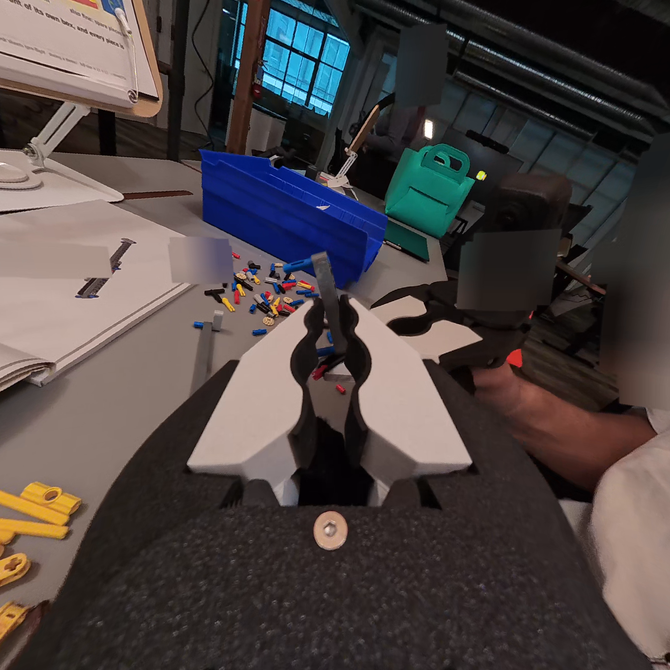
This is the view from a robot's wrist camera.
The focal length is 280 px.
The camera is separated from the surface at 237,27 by 15.3 feet.
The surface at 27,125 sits 7.2 feet from the camera.
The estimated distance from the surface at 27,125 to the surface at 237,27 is 14.2 feet.
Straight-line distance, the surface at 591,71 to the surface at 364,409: 20.4 feet.
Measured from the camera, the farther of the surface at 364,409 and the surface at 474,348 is the surface at 474,348.
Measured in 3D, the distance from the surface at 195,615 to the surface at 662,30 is 19.9 feet.
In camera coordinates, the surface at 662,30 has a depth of 10.6 feet.
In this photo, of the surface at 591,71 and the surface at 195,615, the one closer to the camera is the surface at 195,615.
